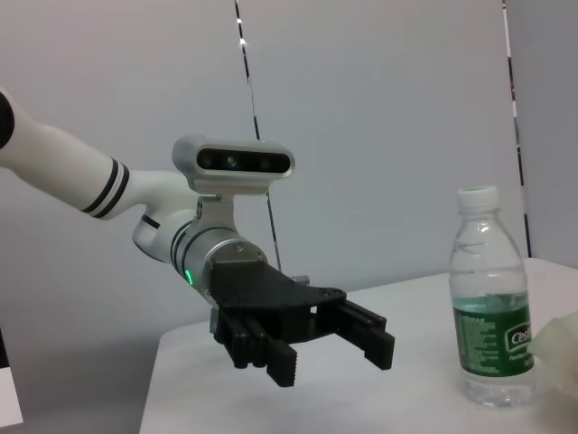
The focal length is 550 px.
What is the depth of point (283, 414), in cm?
49.4
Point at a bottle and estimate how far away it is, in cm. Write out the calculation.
Location: (486, 264)
Edge pixels: (478, 187), (500, 405)
Apparent size = sqrt((500 - 478)^2 + (405 - 187)^2) = 219 px
True size ≈ 17.7 cm
Distance from the camera = focal length * true size / apparent size = 550 * 17.7 / 219 = 44.5 cm
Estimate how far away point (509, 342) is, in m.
0.434
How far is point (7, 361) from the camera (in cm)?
79.1
